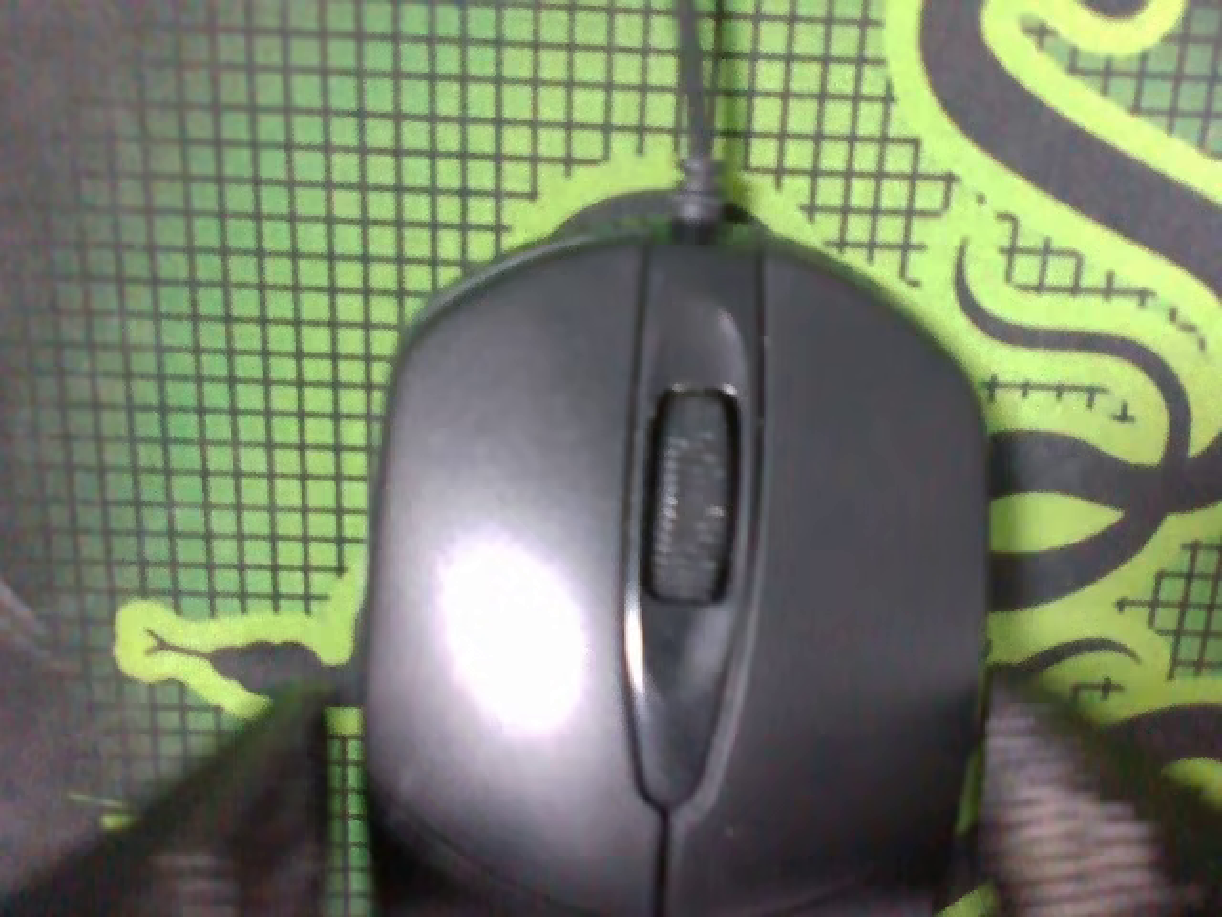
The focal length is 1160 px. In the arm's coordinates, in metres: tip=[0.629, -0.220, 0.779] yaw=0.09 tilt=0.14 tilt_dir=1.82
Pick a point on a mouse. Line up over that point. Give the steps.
Mouse: at (669, 612)
Going straight down, the gripper lands at: (638, 752)
Gap right in the image ≈ 0.002 m
Gap up in the image ≈ 0.021 m
Image right, in the arm's axes = (cos(yaw), sin(yaw)) = (cos(0.09), sin(0.09)) = (0.996, 0.090)
Image up, in the arm's axes = (-sin(yaw), cos(yaw)) = (-0.090, 0.996)
Move = gap right * image right + gap up * image up = 0.002 * (0.996, 0.090) + 0.021 * (-0.090, 0.996) = (0.000, 0.021) m
New position = tip + move = (0.629, -0.220) + (0.000, 0.021) = (0.629, -0.199) m
Length of the move = sqrt(0.000^2 + 0.021^2) = 0.021 m
Lined up already (within 0.02 m)? 0.021 >= 0.02, so no
